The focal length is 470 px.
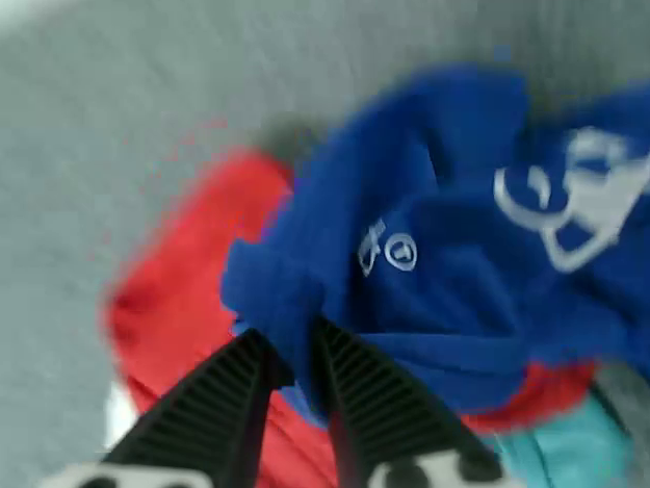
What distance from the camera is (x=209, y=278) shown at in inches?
8.37

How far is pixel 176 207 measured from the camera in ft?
1.05

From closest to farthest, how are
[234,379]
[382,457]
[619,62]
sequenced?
[382,457], [234,379], [619,62]

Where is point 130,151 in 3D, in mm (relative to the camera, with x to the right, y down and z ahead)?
(-137, -65, 334)

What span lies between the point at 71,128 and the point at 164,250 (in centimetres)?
17.3

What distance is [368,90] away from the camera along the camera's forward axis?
0.28 m

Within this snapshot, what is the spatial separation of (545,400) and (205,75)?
280 millimetres

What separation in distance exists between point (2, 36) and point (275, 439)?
1.303ft

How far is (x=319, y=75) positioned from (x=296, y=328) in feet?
0.69

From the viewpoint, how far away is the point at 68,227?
0.35 meters

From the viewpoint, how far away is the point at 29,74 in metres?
0.37

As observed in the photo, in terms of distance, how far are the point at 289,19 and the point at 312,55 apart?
3.0 cm

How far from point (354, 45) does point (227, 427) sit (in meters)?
0.25

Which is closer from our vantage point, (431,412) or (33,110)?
(431,412)

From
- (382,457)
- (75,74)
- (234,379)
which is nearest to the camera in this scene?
(382,457)

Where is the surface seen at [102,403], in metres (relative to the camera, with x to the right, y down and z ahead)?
(-0.156, 0.112, 0.331)

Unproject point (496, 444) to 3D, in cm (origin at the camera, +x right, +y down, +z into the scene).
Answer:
(8.1, 9.5, 22.3)

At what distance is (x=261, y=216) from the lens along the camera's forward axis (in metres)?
0.21

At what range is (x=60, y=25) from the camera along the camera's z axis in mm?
364

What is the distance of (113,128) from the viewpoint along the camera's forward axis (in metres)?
0.34

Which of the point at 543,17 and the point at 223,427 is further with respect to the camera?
the point at 543,17

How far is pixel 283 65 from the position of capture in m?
0.30

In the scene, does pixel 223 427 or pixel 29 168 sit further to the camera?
pixel 29 168
